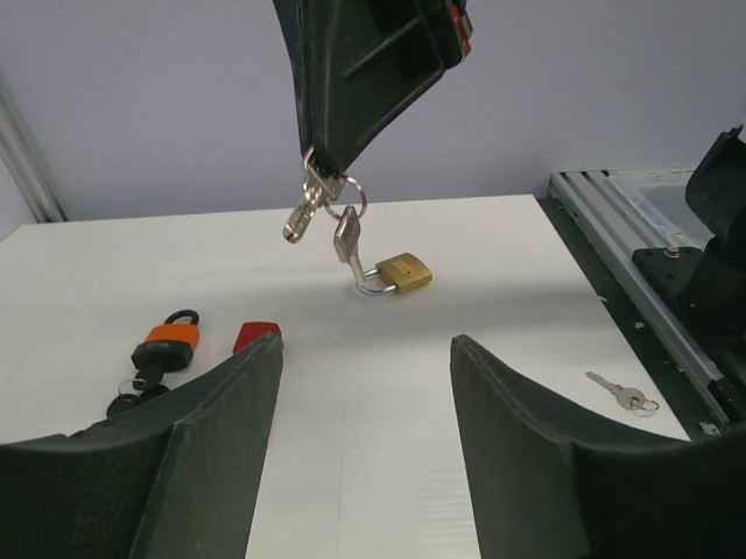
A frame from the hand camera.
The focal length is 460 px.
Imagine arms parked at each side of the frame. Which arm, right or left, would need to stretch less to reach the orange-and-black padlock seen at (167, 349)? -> Left
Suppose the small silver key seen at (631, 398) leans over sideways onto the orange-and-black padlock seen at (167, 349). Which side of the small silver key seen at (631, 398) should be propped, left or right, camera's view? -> Left
